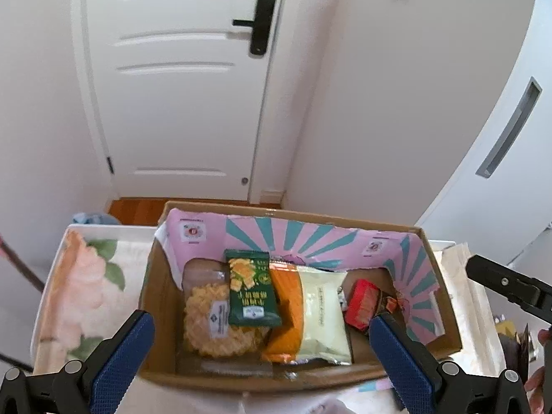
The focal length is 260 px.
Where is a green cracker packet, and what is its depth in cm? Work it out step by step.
Pixel: (251, 294)
Edge pixels: (230, 291), (274, 288)
Span in pixels = sqrt((274 - 230)**2 + (291 - 288)**2) = 44 px
Physical span ~ 4.7 cm
Distance from the camera = focal length * physical span / span in pixels = 260 * 4.7 / 44 = 27.8 cm
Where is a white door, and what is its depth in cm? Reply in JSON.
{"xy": [179, 111], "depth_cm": 94.4}
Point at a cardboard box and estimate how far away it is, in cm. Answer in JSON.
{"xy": [263, 381], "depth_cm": 16.8}
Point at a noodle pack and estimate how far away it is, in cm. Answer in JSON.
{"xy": [212, 327], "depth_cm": 25.0}
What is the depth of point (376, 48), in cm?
43.5
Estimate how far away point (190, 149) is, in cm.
111.2
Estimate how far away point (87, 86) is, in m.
0.736
